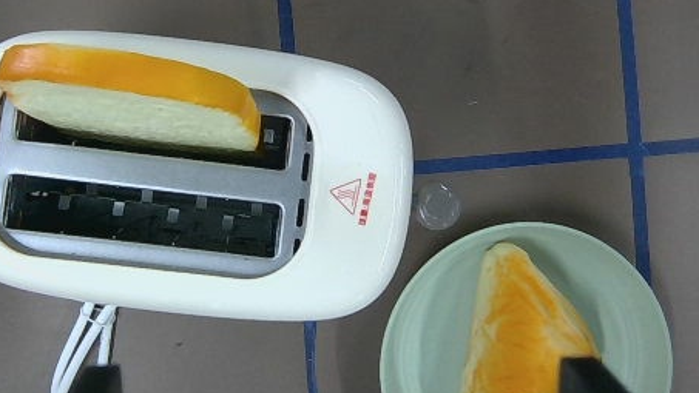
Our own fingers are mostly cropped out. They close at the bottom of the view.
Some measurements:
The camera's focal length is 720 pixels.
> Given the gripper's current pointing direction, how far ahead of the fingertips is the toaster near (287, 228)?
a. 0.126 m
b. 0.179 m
b
